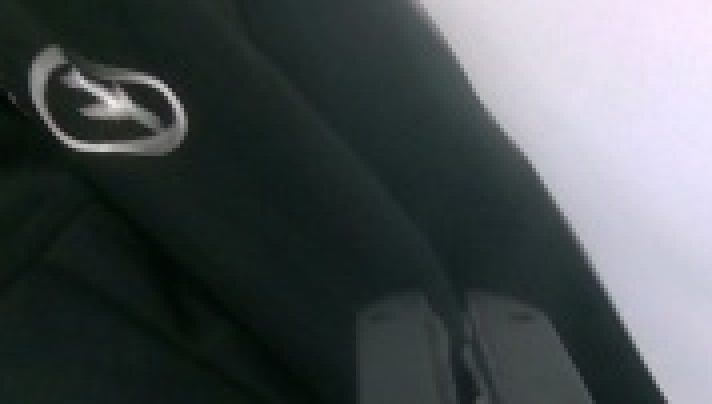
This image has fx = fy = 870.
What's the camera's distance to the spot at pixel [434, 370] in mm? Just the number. 87
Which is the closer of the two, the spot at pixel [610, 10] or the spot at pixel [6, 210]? spot at pixel [6, 210]
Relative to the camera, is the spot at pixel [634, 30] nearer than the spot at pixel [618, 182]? Nope.
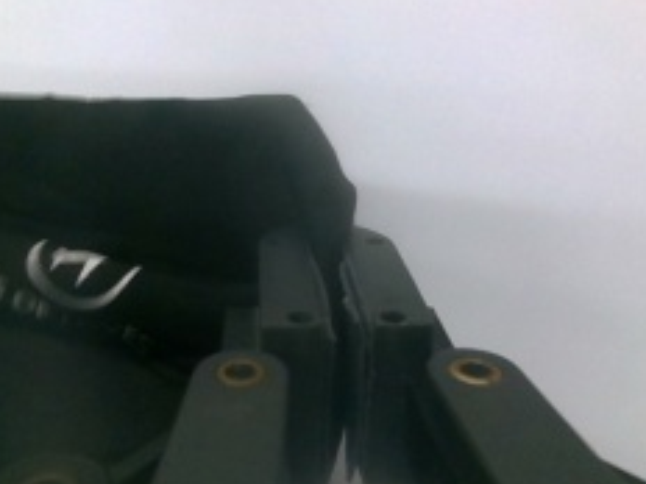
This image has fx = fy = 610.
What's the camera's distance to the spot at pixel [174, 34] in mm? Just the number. 244
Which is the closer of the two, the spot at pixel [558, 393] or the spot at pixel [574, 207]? spot at pixel [558, 393]
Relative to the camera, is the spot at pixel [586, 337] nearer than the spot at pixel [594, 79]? Yep.
